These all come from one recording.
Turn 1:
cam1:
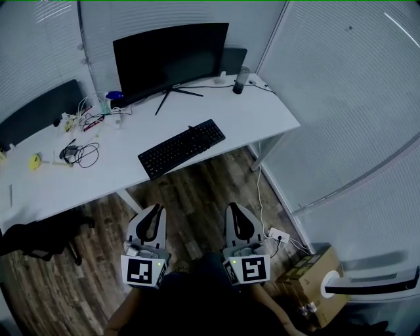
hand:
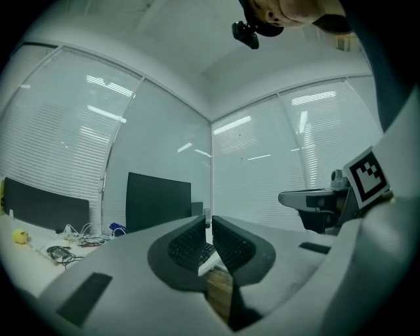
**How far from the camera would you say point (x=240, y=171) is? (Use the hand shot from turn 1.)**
Roughly 1.19m

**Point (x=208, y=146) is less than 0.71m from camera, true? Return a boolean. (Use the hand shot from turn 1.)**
False

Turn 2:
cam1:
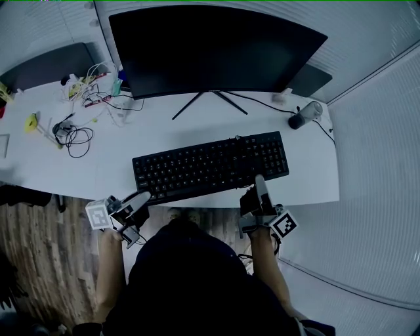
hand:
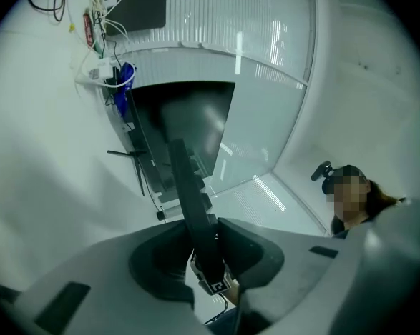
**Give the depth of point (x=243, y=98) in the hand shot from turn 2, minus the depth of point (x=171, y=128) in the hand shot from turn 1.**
-0.43m

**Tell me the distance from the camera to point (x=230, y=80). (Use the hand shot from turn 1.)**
Roughly 1.61m

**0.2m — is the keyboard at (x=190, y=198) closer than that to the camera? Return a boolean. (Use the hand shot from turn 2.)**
True

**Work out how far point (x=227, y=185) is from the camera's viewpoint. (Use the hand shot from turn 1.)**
Roughly 1.27m

